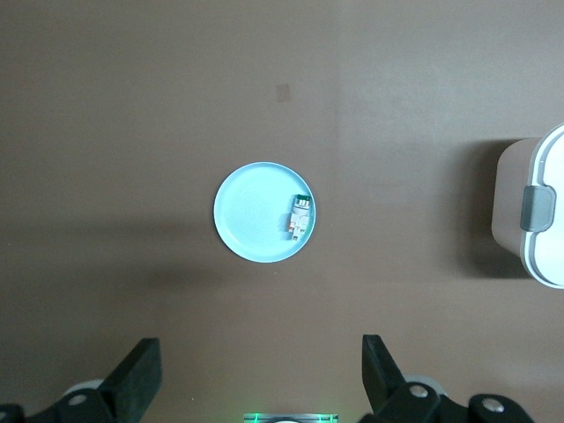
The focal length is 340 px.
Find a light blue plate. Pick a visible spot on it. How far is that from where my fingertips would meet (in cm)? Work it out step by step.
Where the fingertips would meet: at (263, 344), depth: about 16.4 cm
Light blue plate: at (256, 197), depth: about 63.0 cm
Forward = object depth - fingertip depth = 63.0 - 16.4 = 46.6 cm
Right of the fingertips: about -4.3 cm
Down from the fingertips: about -9.4 cm
Total distance = sqrt(forward^2 + right^2 + down^2) = sqrt(46.6^2 + (-4.3)^2 + (-9.4)^2) = 47.7 cm
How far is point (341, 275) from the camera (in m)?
0.653
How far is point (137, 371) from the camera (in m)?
0.126
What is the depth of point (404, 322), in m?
0.666
